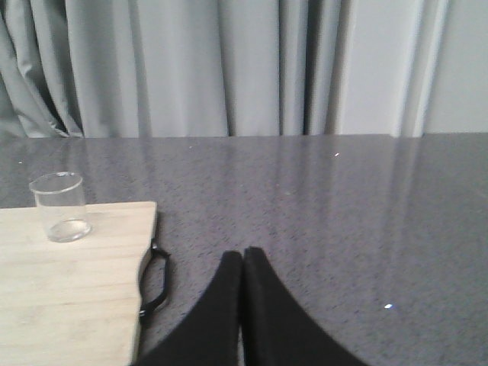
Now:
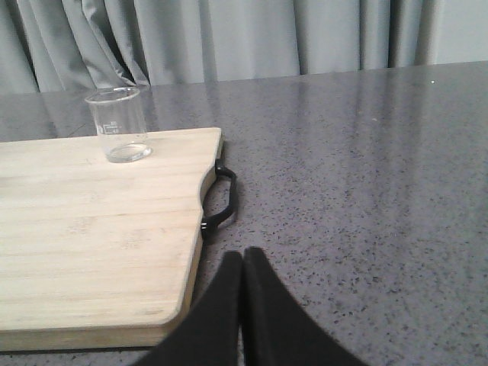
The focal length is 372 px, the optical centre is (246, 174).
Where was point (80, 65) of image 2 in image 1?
[11, 114]
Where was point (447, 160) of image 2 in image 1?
[339, 240]
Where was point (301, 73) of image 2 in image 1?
[230, 133]
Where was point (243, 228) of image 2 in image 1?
[176, 310]
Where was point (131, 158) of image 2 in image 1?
[72, 238]
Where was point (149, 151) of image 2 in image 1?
[88, 228]
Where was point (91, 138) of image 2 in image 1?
[30, 210]
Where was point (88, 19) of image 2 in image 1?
[22, 75]
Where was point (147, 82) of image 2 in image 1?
[81, 134]
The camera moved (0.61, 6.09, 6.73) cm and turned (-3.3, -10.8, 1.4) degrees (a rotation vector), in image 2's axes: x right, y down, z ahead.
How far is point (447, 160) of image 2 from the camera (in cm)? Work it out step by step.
In image 1: (339, 240)
Lens distortion: small
Corrected for the turn = (339, 240) rotated by (3.3, 10.8, -1.4) degrees = (418, 218)
Disparity in y = 218 − 160 = 58 px
Pixels from centre = 218 − 174 = 44 px
Depth = (focal length × move down − pixels from centre × move ahead) / disparity = (372 × 6.09 − 44 × 6.73) / 58 = (2265.48 − 296.12) / 58 = 1969.36 / 58 = 34.0 cm
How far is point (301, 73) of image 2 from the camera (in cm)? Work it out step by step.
In image 1: (230, 133)
Lens distortion: small
Corrected for the turn = (230, 133) rotated by (3.3, 10.8, -1.4) degrees = (299, 110)
Disparity in y = 110 − 73 = 37 px
Pixels from centre = 110 − 174 = -64 px
Depth = (focal length × move down − pixels from centre × move ahead) / disparity = (372 × 6.09 − (-64) × 6.73) / 37 = (2265.48 − (-430.72)) / 37 = 2696.2 / 37 = 72.9 cm
